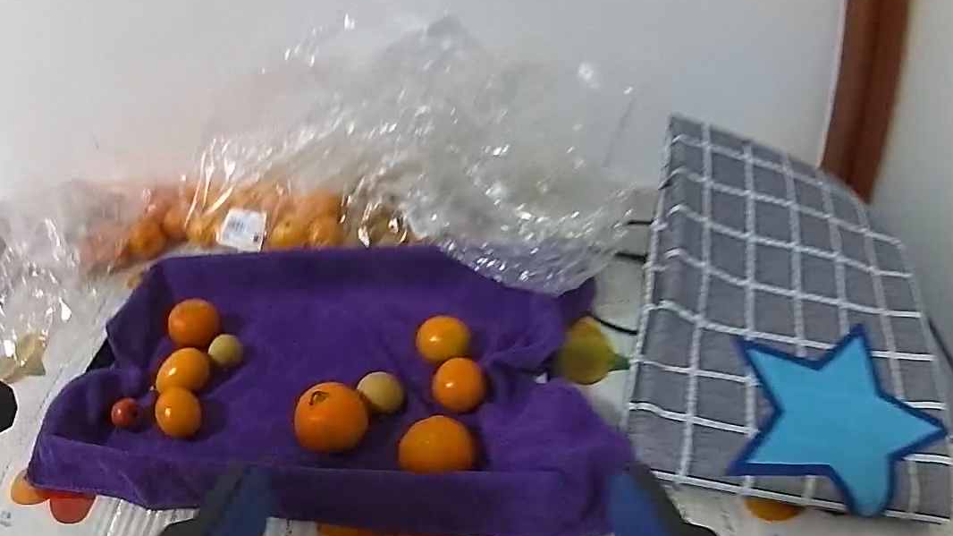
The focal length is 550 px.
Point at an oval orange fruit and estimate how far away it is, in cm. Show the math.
Pixel: (332, 421)
Edges: (293, 417), (368, 417)
Apparent size = 368 - 293 = 75 px
Real size ≈ 4.4 cm
Depth = focal length × real size / apparent size = 550 × 4.4 / 75 = 32.3 cm
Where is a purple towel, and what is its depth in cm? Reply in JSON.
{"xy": [312, 316], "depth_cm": 42.1}
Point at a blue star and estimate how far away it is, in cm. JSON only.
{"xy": [833, 421], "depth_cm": 27.6}
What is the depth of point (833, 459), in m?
0.256
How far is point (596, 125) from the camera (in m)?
0.353
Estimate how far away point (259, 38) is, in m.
0.485
